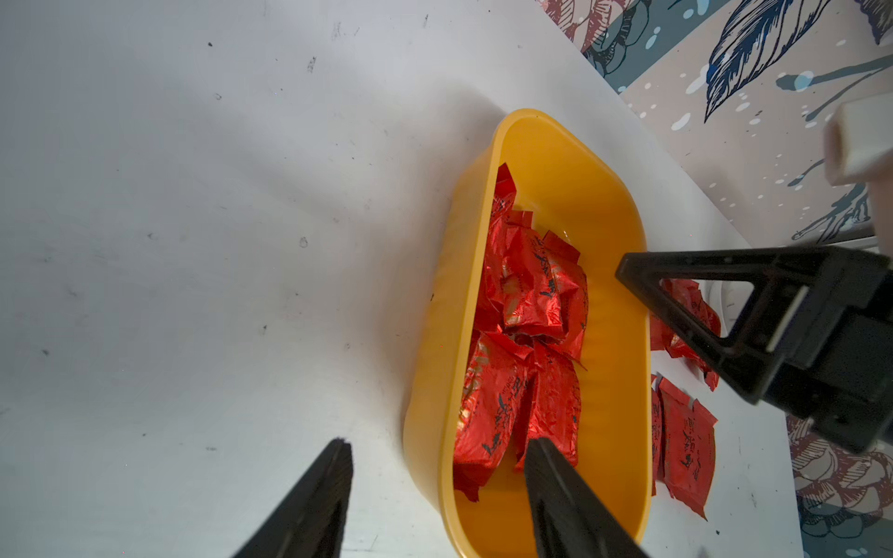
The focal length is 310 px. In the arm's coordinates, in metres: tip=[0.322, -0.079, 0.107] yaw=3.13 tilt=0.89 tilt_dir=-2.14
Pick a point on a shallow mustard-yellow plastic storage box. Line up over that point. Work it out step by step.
Shallow mustard-yellow plastic storage box: pixel (578, 198)
Where the gripper would land: (348, 408)
Gap right in the image ~ 0.176 m
Gap up in the image ~ 0.150 m
Image right, in the arm's axes = (cos(yaw), sin(yaw)) = (cos(3.13), sin(3.13)) = (-1.000, 0.012)
Image up, in the arm's axes = (-sin(yaw), cos(yaw)) = (-0.012, -1.000)
Move = gap right * image right + gap up * image up = 0.176 * (-1.000, 0.012) + 0.150 * (-0.012, -1.000) = (-0.178, -0.148) m
New position = tip + move = (0.322, -0.079) + (-0.178, -0.148) = (0.144, -0.227) m
Length of the move = sqrt((-0.178)**2 + (-0.148)**2) = 0.231 m
Lined up to begin with (within 0.02 m)? 0.231 >= 0.02, so no
